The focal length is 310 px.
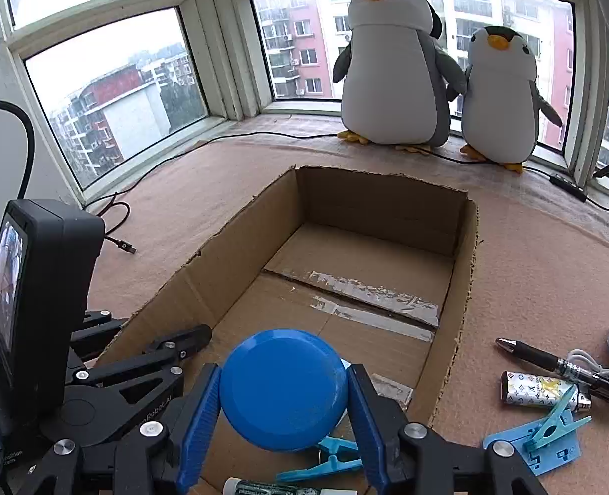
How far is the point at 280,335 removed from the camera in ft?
0.369

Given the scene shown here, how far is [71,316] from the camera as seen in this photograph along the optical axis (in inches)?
3.37

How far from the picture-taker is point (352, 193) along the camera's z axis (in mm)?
273

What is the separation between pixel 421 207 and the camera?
24.4 centimetres

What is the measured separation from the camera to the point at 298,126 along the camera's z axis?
0.580m

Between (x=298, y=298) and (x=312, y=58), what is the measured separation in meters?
0.573

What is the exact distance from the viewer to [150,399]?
4.63 inches

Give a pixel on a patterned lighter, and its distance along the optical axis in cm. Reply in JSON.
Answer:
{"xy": [535, 389], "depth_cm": 14.4}

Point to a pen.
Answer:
(565, 365)

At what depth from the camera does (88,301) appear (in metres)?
0.280

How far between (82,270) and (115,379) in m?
0.072

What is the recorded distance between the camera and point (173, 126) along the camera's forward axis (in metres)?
0.622

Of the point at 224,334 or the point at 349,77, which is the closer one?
the point at 224,334

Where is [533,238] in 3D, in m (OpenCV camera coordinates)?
(0.249, -0.020, 0.266)

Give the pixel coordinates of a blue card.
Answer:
[547, 459]

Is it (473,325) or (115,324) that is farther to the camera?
(473,325)

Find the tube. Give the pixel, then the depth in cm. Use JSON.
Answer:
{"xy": [289, 494], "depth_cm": 11.5}

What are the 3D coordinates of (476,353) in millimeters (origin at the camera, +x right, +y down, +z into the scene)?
(124, 70, 185)

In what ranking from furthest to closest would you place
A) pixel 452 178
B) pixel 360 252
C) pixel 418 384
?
pixel 452 178
pixel 360 252
pixel 418 384

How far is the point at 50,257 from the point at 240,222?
169mm

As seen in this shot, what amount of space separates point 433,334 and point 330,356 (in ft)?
0.399

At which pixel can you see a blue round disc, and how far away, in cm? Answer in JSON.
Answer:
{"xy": [286, 389], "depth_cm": 9.9}
